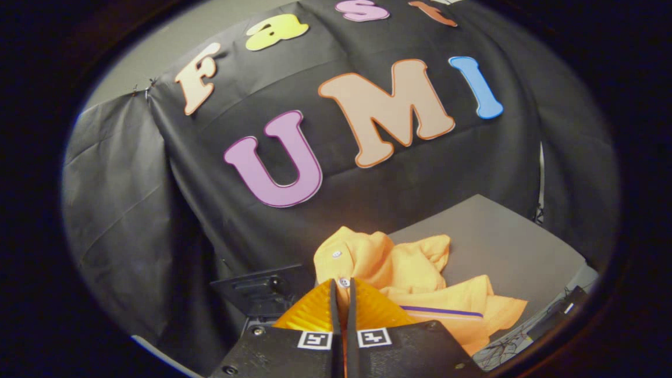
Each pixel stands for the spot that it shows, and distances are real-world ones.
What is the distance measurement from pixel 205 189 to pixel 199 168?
9.5 centimetres

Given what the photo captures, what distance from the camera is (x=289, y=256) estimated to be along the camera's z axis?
26.85 inches

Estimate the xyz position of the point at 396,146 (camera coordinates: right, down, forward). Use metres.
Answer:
(0.172, -0.144, 0.519)

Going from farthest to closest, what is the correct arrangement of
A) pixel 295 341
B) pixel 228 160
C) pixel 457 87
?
pixel 228 160, pixel 457 87, pixel 295 341

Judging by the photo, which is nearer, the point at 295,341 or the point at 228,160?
the point at 295,341

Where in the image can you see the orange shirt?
[416,270]

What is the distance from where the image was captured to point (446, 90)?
44.0cm

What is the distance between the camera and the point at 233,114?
518 mm

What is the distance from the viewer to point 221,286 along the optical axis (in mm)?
416

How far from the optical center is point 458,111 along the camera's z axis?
0.457 meters

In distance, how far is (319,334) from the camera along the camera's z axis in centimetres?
5.8

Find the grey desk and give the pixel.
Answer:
(492, 241)

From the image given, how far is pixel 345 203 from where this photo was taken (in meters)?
0.593

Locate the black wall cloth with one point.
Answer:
(143, 218)

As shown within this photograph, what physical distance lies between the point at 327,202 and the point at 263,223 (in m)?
0.257

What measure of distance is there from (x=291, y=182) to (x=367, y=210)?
26.0 centimetres

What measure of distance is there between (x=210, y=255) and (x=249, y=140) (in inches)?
21.30

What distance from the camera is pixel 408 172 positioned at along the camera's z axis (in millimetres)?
541

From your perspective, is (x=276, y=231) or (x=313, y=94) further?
(x=276, y=231)

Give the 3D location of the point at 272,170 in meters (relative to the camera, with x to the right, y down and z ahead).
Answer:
(-0.200, -0.068, 0.578)
